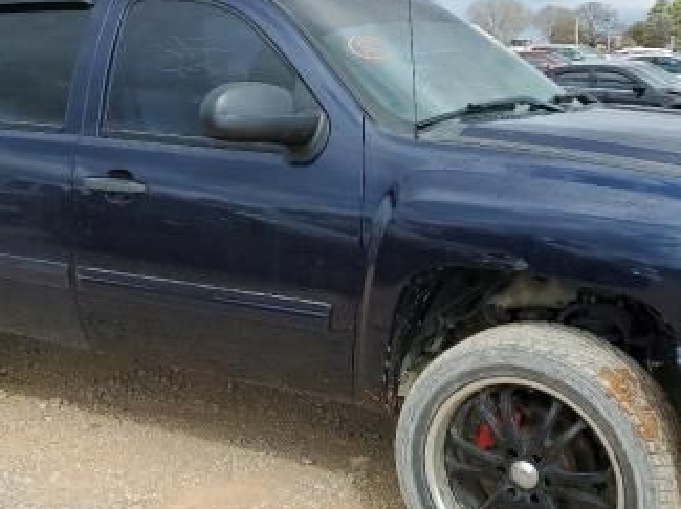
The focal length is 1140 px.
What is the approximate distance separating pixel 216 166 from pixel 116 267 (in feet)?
1.87

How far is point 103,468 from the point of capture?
173 inches

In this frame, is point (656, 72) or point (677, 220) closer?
point (677, 220)

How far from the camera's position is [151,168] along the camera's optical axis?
3.92 metres

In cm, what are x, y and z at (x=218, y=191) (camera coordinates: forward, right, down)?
(377, -40, -21)

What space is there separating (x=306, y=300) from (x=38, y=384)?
2.25 meters

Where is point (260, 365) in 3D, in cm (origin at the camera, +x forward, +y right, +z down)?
(387, -27, 38)

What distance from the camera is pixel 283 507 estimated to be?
13.3ft

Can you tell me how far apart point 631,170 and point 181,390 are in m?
2.69

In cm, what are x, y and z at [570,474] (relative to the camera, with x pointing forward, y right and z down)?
(335, 67, 64)

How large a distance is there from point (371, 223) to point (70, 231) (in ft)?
4.06

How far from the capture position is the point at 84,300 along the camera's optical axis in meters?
4.16

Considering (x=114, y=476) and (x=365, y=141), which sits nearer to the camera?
(x=365, y=141)

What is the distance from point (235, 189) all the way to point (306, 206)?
0.27 meters

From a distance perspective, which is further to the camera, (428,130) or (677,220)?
(428,130)

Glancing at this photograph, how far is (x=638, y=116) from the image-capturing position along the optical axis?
4.16 meters

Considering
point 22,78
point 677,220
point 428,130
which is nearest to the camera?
point 677,220

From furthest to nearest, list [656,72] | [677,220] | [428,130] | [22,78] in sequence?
1. [656,72]
2. [22,78]
3. [428,130]
4. [677,220]

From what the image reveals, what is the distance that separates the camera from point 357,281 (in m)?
3.56

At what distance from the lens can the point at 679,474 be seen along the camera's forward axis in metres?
3.25

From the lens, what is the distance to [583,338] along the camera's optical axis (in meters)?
3.33

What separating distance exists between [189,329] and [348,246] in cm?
73

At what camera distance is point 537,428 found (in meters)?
3.40
